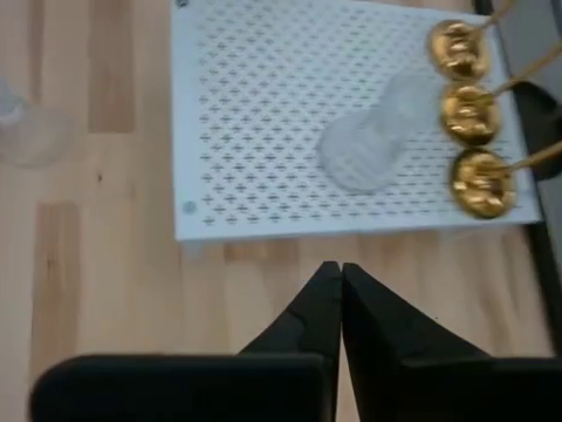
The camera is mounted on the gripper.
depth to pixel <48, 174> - 16 inches.
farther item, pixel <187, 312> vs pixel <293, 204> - Pixel <187, 312>.
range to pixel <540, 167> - 16 inches.
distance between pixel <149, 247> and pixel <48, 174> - 5 inches.
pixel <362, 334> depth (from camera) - 3 inches.
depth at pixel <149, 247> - 16 inches.
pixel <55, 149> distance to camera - 16 inches.
